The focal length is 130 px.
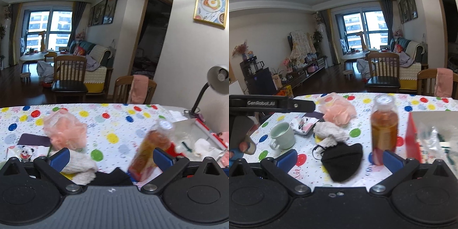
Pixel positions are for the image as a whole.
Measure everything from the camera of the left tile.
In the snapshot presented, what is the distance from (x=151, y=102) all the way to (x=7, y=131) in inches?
48.95

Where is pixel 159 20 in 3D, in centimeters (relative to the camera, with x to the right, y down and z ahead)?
(126.0, -264.2, 286.2)

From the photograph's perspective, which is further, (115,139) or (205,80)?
(205,80)

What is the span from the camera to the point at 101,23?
2.432m

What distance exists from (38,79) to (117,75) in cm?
167.2

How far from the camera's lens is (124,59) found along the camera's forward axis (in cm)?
206.8

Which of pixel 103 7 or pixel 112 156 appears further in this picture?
pixel 103 7

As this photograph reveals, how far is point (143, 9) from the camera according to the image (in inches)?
63.42

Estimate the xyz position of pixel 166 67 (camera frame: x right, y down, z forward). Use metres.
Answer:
(0.476, -0.426, 1.084)

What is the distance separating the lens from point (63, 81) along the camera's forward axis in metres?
1.647

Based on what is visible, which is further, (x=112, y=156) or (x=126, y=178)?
(x=112, y=156)

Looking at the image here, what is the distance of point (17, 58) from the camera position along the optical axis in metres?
3.368

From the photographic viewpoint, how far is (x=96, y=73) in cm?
187.0

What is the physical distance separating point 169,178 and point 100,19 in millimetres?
3271

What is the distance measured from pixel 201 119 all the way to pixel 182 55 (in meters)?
0.590

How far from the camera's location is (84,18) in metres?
3.521

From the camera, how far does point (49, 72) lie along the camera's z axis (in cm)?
210.2

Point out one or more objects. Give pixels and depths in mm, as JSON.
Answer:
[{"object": "dark purple card", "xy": [33, 140], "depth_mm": 337}, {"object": "fluffy cloth", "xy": [79, 169], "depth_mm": 278}, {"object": "puff", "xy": [67, 132], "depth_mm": 352}, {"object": "desk lamp", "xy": [219, 83], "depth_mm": 454}]
